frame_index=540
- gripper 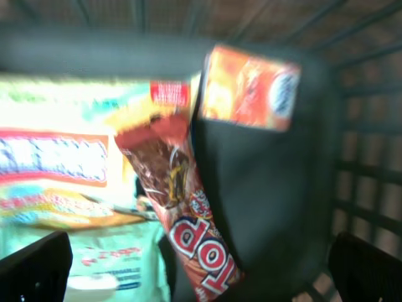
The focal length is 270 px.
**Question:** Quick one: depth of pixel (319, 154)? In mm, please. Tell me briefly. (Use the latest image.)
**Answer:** The range from the camera to pixel (319, 154) is 254 millimetres.

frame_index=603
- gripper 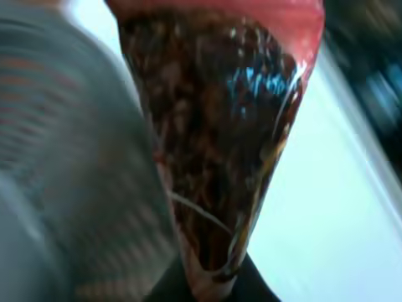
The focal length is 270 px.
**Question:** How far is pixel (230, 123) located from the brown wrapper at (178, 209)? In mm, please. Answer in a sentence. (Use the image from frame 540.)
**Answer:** Between pixel (230, 123) and the brown wrapper at (178, 209), the distance is 88 millimetres.

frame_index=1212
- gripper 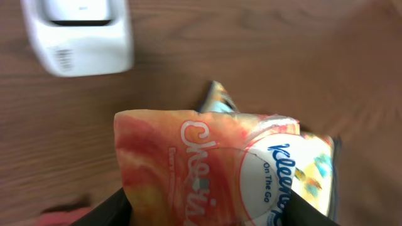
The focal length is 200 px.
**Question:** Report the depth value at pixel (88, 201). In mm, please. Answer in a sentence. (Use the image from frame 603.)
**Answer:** The estimated depth of pixel (88, 201) from the camera is 309 millimetres.

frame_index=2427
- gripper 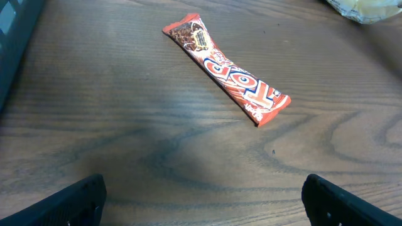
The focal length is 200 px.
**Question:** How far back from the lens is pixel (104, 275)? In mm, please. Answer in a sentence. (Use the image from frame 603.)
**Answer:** Relative to the camera, pixel (104, 275) sits at a depth of 326 millimetres.

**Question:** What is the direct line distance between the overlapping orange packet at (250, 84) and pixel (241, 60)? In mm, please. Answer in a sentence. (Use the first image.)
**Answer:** The direct distance between the overlapping orange packet at (250, 84) and pixel (241, 60) works out to 22 millimetres.

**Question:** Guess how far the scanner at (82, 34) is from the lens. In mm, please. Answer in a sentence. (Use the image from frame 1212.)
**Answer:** Along the camera's viewing axis, the scanner at (82, 34) is 210 millimetres out.

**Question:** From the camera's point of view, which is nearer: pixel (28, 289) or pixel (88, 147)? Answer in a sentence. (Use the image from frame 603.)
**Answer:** Between pixel (28, 289) and pixel (88, 147), the one closer to the camera is pixel (88, 147).

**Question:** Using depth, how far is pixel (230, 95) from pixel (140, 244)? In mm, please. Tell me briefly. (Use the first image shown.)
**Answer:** The distance of pixel (230, 95) from pixel (140, 244) is about 142 millimetres.

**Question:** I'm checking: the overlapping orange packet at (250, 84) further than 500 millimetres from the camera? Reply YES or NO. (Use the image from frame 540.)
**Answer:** NO.

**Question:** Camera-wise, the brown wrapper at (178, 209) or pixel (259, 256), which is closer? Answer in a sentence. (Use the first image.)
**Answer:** Of the brown wrapper at (178, 209) and pixel (259, 256), the camera is closer to the brown wrapper at (178, 209).

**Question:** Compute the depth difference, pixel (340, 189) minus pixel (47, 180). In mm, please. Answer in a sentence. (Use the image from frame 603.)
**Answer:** With pixel (47, 180) set to zero depth, pixel (340, 189) sits at 103 millimetres.

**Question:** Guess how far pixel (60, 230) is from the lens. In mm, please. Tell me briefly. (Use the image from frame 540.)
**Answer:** Looking through the camera, pixel (60, 230) is about 204 millimetres away.

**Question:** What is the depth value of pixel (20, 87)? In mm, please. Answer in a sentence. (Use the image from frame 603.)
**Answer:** Judging by eye, pixel (20, 87) is 244 millimetres from the camera.

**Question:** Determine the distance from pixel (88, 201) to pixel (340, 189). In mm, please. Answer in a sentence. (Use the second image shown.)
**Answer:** The direct distance between pixel (88, 201) and pixel (340, 189) works out to 370 millimetres.

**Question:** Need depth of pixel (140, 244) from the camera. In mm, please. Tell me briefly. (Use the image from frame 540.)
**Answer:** Looking through the camera, pixel (140, 244) is about 212 millimetres away.

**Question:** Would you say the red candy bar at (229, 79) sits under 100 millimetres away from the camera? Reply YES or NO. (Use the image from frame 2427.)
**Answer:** NO.

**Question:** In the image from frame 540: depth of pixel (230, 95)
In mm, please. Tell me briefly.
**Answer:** Pixel (230, 95) appears at a camera distance of 232 millimetres.

